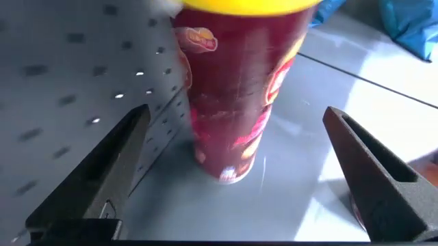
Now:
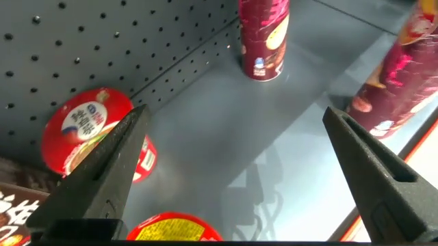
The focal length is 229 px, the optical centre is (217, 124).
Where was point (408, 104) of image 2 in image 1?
out of view
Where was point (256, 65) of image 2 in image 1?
[224, 172]
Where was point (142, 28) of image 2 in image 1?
out of view
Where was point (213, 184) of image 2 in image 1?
out of view
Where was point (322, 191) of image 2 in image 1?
out of view
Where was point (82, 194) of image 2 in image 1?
on the gripper
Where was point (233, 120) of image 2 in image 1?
out of view
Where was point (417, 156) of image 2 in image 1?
out of view
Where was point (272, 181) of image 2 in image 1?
out of view
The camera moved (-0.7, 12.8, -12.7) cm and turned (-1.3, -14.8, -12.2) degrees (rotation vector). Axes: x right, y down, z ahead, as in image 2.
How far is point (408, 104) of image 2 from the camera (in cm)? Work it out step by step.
Match in image 1: out of view, so can't triangulate
Estimated depth ≈ 22.4 cm
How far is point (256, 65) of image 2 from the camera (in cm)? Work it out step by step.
Match in image 1: (224, 172)
Lens distortion: small
Without the rotation = (224, 172) rotated by (1.3, 14.8, 12.2) degrees = (274, 175)
Disparity in y = 175 − 65 = 110 px
Pixels from centre = 175 − 124 = 51 px
Depth = (focal length × move down − pixels from centre × move ahead) ÷ disparity = (229 × 12.8 − 51 × (-12.7)) ÷ 110 = (2931.2 − (-647.7)) ÷ 110 = 3578.9 ÷ 110 = 32.5 cm
